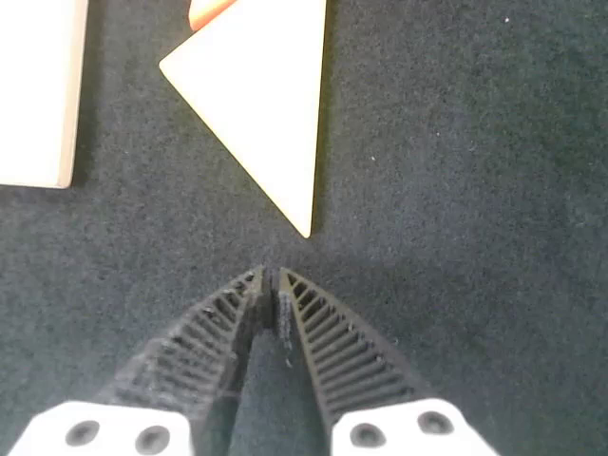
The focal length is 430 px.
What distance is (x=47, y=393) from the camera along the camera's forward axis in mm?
134

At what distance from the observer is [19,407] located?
0.439 feet

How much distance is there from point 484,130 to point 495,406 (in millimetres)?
89

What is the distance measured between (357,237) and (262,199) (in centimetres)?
3.3

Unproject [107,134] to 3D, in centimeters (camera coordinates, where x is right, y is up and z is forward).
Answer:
(-6.1, 2.8, 13.9)

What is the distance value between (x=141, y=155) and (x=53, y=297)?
0.05m

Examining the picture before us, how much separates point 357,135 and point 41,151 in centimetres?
10.0

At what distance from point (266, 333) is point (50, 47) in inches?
4.47

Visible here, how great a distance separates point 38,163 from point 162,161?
3.8cm

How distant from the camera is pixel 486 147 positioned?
14.2 centimetres

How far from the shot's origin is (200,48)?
0.14 metres

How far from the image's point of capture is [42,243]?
0.448 ft

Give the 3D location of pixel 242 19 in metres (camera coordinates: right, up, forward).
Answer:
(-0.018, 0.065, 0.139)

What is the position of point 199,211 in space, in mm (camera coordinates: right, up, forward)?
(-32, 3, 138)

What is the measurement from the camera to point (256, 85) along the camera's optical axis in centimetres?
13.9

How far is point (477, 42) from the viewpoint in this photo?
14.4 cm

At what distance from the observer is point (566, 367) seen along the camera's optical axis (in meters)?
0.14

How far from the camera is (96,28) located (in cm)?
13.9
